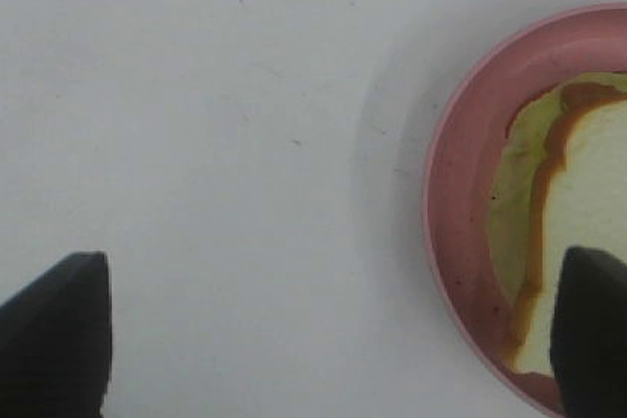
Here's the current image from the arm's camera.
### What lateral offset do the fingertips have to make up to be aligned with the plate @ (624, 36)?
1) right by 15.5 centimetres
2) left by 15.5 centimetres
1)

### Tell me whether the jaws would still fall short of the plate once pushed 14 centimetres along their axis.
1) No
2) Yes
2)

